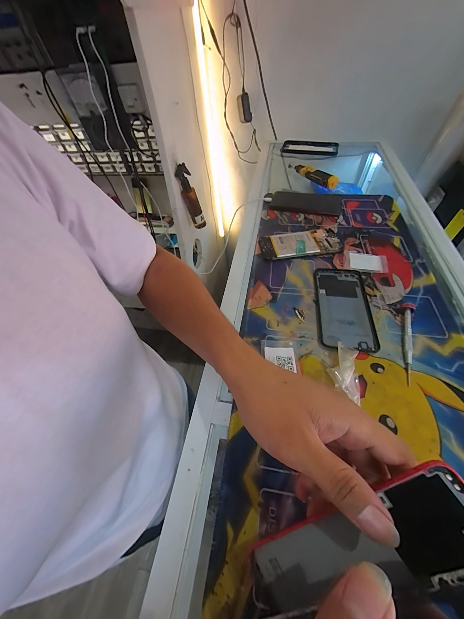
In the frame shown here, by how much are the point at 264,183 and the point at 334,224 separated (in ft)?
1.608

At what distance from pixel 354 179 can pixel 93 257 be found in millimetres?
924

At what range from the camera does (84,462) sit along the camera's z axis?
0.567 ft

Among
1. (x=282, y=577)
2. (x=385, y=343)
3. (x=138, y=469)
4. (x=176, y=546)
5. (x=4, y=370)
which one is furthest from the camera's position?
(x=385, y=343)

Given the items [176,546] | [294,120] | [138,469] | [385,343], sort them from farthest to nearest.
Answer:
[294,120] > [385,343] > [138,469] > [176,546]

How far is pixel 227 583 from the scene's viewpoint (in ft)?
0.611

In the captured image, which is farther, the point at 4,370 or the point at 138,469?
the point at 138,469

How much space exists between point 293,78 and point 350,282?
1.831 feet

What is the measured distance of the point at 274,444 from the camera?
14.9 centimetres

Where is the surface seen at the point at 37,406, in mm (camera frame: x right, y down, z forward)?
(-129, 64, 146)

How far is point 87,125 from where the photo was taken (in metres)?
0.525

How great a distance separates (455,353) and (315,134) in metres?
0.710

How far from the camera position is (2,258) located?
14.3cm

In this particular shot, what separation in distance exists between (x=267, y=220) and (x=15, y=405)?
0.492 metres

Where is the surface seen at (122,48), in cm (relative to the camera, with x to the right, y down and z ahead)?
(-20.6, -49.1, 41.6)

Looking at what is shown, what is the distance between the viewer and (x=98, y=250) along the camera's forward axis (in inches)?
9.03

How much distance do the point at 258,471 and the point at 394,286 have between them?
1.109ft

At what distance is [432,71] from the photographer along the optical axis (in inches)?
17.87

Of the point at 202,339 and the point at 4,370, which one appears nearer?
the point at 4,370

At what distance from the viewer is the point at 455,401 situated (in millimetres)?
254

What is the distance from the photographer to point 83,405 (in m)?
0.175

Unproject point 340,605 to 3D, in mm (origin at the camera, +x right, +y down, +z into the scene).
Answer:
(49, 135, 101)
